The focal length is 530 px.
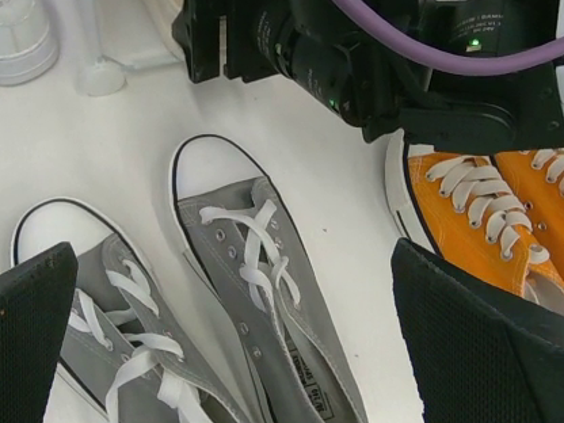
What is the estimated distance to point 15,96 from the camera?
43.2 centimetres

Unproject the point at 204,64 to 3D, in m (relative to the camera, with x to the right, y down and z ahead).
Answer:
(-0.057, -0.107, 0.379)

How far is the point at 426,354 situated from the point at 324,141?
367 millimetres

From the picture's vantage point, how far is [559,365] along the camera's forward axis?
2.93 inches

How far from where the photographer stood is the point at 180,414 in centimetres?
29.9

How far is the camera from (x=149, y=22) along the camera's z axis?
1.528 feet

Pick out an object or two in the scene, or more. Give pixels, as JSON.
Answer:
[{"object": "grey canvas lace-ups", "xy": [269, 319]}]

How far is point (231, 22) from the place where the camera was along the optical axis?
346 millimetres

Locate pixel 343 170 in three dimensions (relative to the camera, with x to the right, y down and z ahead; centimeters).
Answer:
(5.3, -3.7, 47.1)

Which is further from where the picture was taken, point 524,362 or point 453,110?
point 453,110

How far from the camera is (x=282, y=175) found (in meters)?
0.456

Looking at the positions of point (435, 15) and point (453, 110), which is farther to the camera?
point (435, 15)

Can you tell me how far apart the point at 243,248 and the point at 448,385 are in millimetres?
244

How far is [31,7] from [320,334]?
327 millimetres

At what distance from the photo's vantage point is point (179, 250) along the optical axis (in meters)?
0.410

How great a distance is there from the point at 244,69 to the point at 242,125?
0.095 m

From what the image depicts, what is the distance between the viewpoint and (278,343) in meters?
0.328

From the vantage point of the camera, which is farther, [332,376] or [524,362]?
[332,376]
